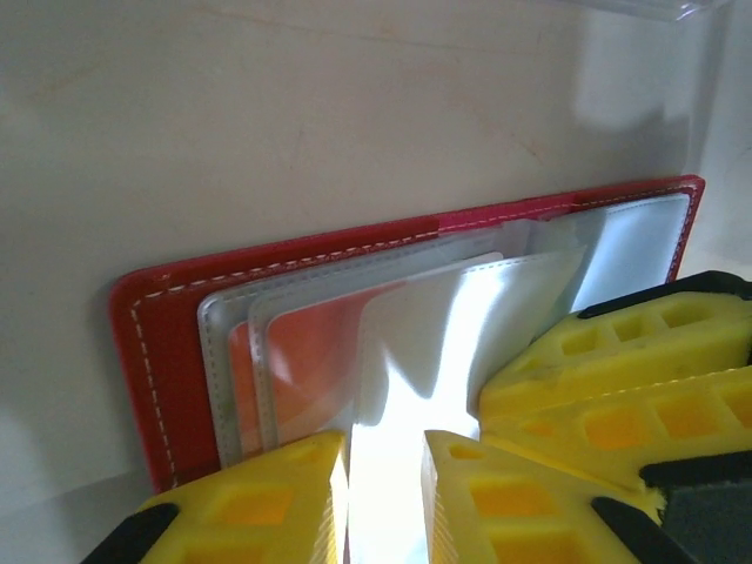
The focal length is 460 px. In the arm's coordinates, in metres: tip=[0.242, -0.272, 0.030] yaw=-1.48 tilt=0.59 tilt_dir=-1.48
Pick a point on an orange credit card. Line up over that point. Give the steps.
Orange credit card: at (307, 354)
Spot straight below the gripper: (360, 426)
Gap right in the picture ≈ -0.011 m
Gap up in the picture ≈ 0.023 m
Picture right, in the arm's axes = (cos(yaw), sin(yaw)) = (cos(-1.48), sin(-1.48)) = (0.091, -0.996)
Picture up, in the arm's axes = (-sin(yaw), cos(yaw)) = (0.996, 0.091)
Move = gap right × picture right + gap up × picture up = -0.011 × (0.091, -0.996) + 0.023 × (0.996, 0.091) = (0.022, 0.013) m
Target = tip + move = (0.242, -0.272) + (0.022, 0.013) = (0.264, -0.259) m
Length of the move = √(0.022² + 0.013²) = 0.026 m
Lined up already (within 0.02 m)? 0.026 ≥ 0.02, so no
